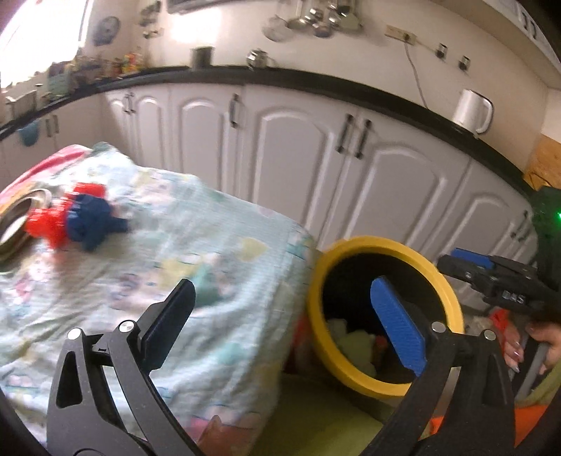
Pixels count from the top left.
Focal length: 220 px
Of the spot at x=97, y=190 and the spot at x=97, y=253, which sits deeper in the scene? -> The spot at x=97, y=190
For this image, determine the depth of the spot at x=154, y=165. No need to be exact. -> 104 cm
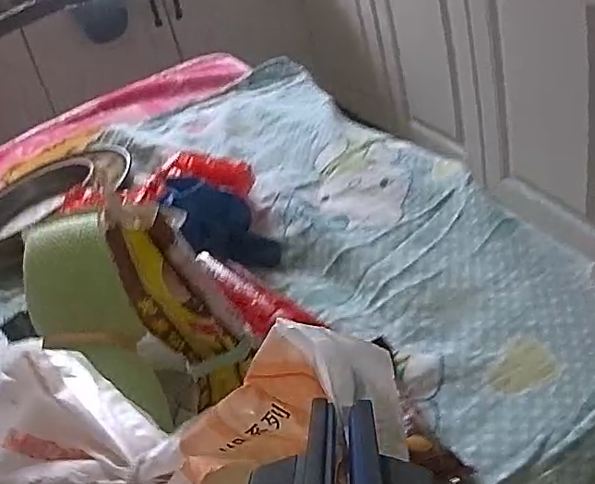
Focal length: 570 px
Of the spot at x=261, y=414 and the spot at x=535, y=249, which sits deeper in the scene? -> The spot at x=535, y=249
For this image, determine the depth of the spot at x=549, y=283. No need to be exact. -> 27 cm
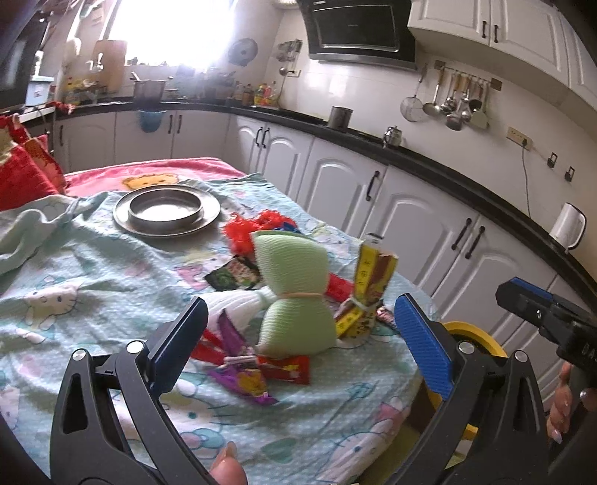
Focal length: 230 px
Of the spot at x=319, y=142 and the spot at x=252, y=405, which sits deeper in the scene? -> The spot at x=319, y=142
For this image, determine the depth of the spot at x=170, y=113. No need to be exact. -> 115 cm
